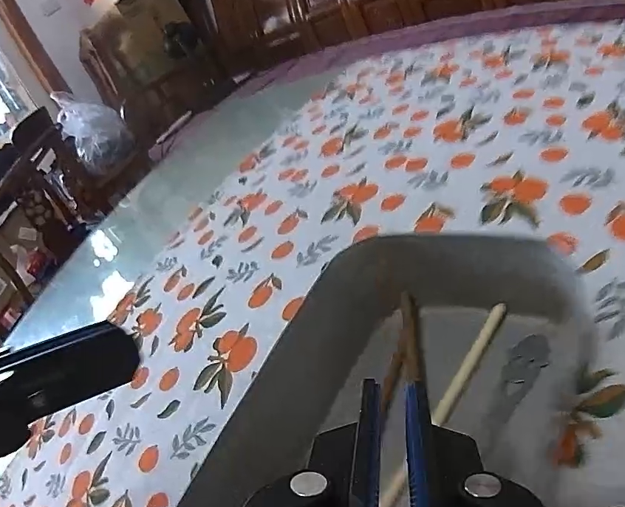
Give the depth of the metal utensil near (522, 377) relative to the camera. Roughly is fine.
0.18 m

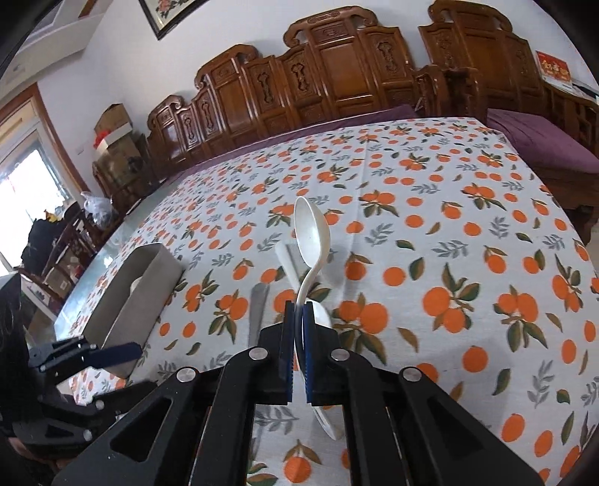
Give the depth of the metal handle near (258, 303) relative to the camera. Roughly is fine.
0.23 m

